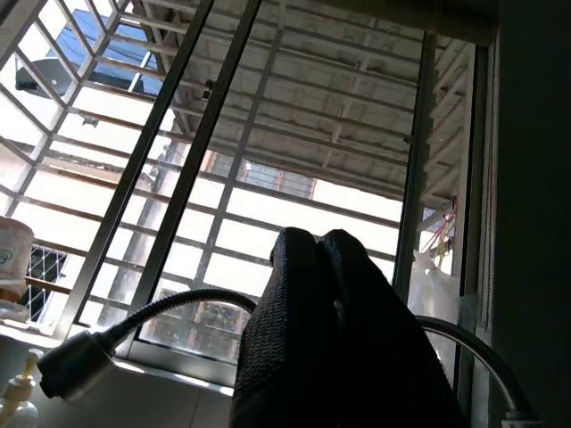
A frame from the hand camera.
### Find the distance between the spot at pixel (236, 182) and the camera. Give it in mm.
866

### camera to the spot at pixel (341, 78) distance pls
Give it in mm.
1037

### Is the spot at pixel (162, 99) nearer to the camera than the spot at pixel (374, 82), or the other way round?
spot at pixel (162, 99)

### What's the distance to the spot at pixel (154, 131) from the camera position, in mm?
833

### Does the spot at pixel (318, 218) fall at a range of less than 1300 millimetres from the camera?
Yes.

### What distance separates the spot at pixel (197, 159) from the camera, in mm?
824

